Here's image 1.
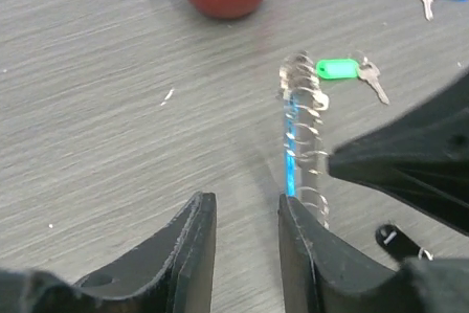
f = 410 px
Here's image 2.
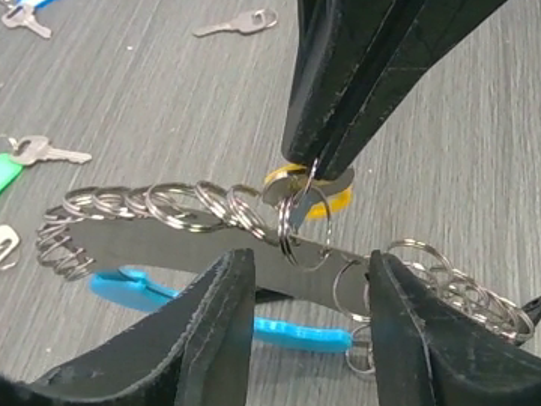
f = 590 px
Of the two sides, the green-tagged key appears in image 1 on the right.
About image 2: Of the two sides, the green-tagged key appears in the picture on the left.
